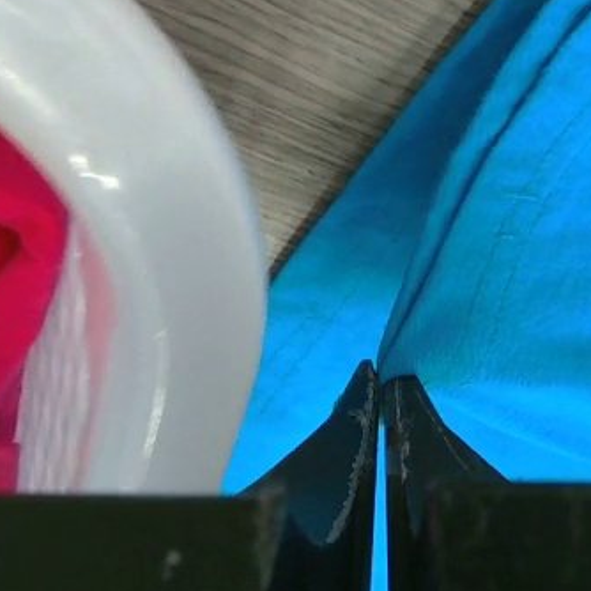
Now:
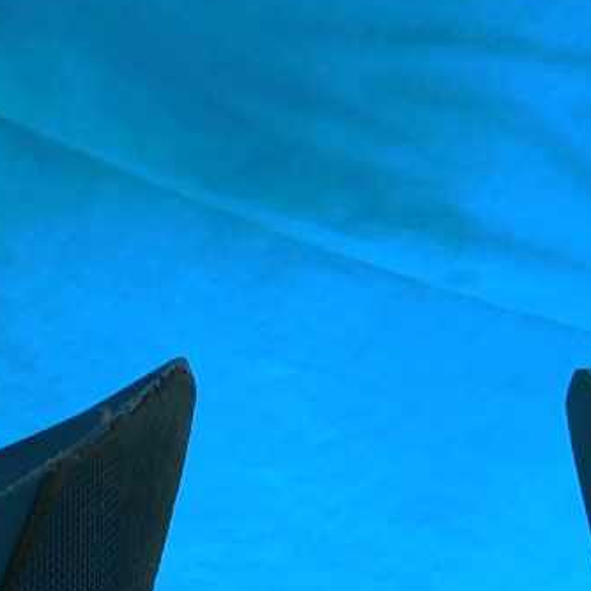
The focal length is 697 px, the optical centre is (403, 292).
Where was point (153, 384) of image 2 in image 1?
on the gripper
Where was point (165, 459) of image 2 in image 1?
on the gripper
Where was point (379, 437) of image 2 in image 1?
out of view
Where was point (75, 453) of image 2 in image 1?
on the gripper
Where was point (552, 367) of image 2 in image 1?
out of view
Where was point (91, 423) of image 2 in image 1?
on the gripper
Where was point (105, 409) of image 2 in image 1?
on the gripper
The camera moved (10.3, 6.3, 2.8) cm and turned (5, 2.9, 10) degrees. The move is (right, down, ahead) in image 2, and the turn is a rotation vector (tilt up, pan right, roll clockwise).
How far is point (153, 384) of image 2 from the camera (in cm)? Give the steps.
Match in image 1: it moves with the camera, so can't triangulate
Depth by eye ≈ 12.8 cm
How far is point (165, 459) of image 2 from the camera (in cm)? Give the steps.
Match in image 1: it moves with the camera, so can't triangulate
Depth by eye ≈ 13.0 cm
